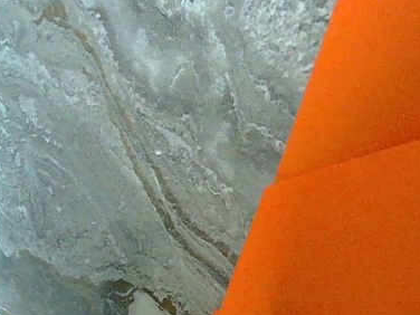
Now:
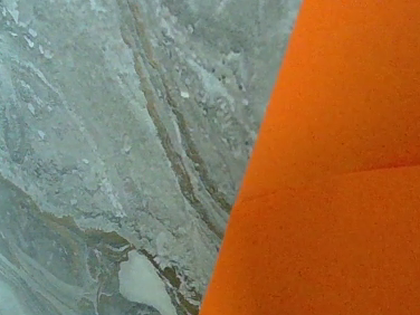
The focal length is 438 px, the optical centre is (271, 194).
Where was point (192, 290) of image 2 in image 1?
[186, 314]
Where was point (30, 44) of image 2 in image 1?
[47, 140]
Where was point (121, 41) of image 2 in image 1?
[110, 124]
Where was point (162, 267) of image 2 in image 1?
[160, 299]
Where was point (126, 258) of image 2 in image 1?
[132, 300]
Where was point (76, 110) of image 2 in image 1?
[83, 183]
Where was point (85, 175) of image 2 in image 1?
[94, 235]
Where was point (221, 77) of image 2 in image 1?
[180, 134]
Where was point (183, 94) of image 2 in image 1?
[157, 152]
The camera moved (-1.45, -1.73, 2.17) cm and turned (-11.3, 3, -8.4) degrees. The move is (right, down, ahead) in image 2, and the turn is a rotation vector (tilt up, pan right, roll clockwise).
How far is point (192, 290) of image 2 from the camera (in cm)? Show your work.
Match in image 1: (186, 314)
Lens distortion: small
Corrected for the turn = (186, 314) rotated by (11.3, -3, 8.4) degrees = (155, 211)
Disparity in y = 211 − 290 = -79 px
Pixels from centre = 211 − 194 = 17 px
Depth = (focal length × move down − pixels from centre × move ahead) / disparity = (438 × (-1.73) − 17 × 2.17) / (-79) = (-757.74 − 36.89) / (-79) = -794.63 / (-79) = 10.1 cm
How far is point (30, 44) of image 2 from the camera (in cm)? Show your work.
Match in image 1: (47, 140)
Lens distortion: small
Corrected for the turn = (47, 140) rotated by (11.3, -3, 8.4) degrees = (22, 9)
Disparity in y = 9 − 44 = -35 px
Pixels from centre = 9 − 194 = -185 px
Depth = (focal length × move down − pixels from centre × move ahead) / disparity = (438 × (-1.73) − (-185) × 2.17) / (-35) = (-757.74 − (-401.45)) / (-35) = -356.29 / (-35) = 10.2 cm
